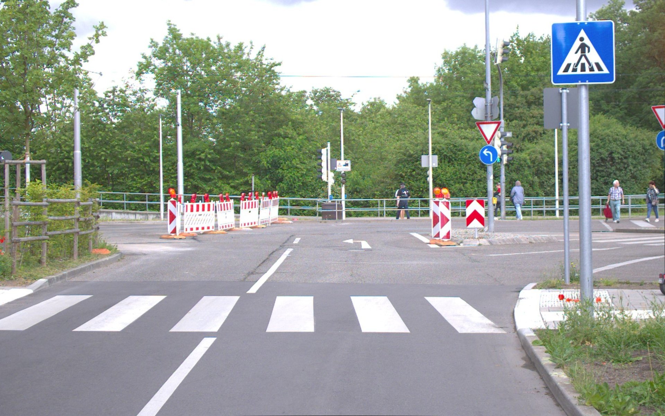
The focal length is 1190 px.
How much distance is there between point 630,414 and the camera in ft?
24.2

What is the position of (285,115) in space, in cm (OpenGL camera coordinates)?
(-259, 499, -6791)

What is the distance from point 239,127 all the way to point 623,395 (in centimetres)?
5983

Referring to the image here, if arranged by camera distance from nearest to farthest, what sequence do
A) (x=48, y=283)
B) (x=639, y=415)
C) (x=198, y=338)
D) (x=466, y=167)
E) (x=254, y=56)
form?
(x=639, y=415), (x=198, y=338), (x=48, y=283), (x=466, y=167), (x=254, y=56)

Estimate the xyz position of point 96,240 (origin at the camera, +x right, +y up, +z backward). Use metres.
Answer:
(-4.70, -0.73, -23.81)

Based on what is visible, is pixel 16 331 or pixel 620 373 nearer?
pixel 620 373

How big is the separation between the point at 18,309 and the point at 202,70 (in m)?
56.1

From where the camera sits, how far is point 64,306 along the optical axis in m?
14.9

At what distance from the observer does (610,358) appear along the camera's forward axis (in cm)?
997

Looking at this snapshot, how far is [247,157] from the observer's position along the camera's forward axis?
68301 mm

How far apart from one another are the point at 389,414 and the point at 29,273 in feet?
37.2

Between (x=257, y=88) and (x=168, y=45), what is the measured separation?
597 cm

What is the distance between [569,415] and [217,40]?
62193 millimetres

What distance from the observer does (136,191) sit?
229 ft

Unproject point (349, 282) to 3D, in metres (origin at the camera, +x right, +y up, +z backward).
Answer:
(0.32, -1.26, -19.32)

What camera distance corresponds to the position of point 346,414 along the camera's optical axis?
8.11 meters

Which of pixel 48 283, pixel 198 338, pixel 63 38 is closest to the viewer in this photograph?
pixel 198 338

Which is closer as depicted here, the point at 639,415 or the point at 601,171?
the point at 639,415

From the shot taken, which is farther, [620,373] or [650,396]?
[620,373]

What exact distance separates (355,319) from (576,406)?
5.76 metres

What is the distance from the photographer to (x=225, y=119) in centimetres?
6590

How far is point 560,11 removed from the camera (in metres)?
11.3

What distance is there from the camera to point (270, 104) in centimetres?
6689
